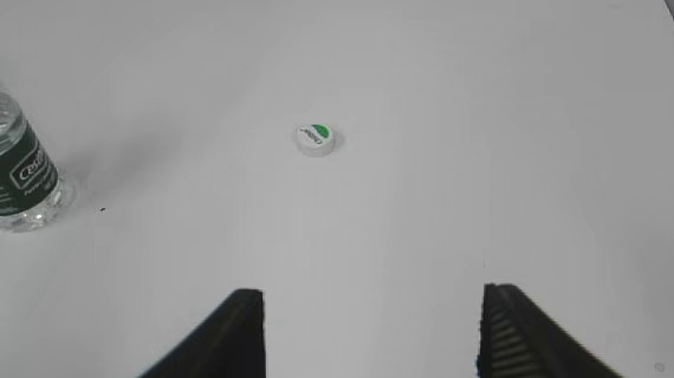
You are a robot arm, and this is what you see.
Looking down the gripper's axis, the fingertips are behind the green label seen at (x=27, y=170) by 0.272m.
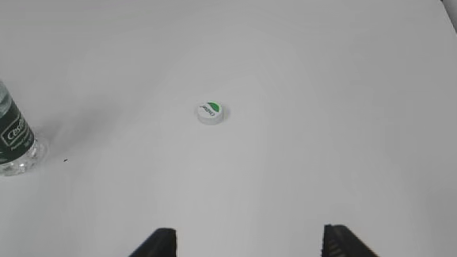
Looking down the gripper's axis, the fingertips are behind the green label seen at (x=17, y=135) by 0.275m.
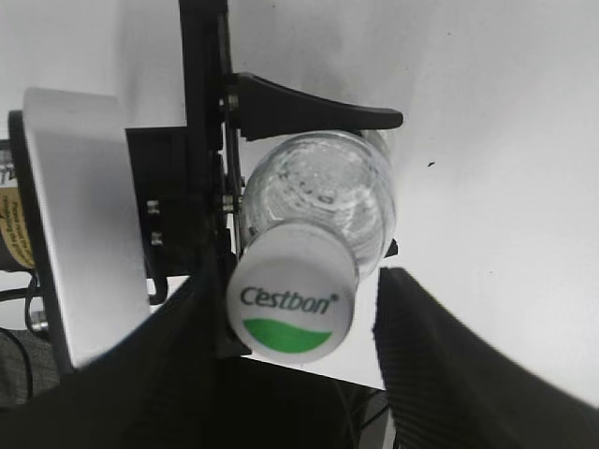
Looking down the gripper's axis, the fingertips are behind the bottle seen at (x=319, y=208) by 0.046m.
